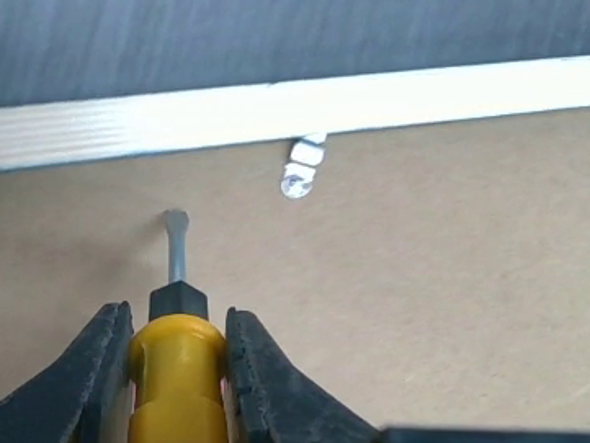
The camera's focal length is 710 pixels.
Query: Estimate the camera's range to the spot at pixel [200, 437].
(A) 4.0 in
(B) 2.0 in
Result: (A)
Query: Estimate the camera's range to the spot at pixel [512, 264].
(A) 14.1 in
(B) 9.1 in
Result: (B)
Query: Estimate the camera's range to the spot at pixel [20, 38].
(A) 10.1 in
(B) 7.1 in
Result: (B)
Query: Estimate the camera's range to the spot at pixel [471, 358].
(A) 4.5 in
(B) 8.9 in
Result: (B)
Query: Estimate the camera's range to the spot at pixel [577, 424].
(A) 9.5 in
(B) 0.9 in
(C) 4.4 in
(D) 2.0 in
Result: (A)
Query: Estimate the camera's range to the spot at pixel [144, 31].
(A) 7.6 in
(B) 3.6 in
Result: (A)
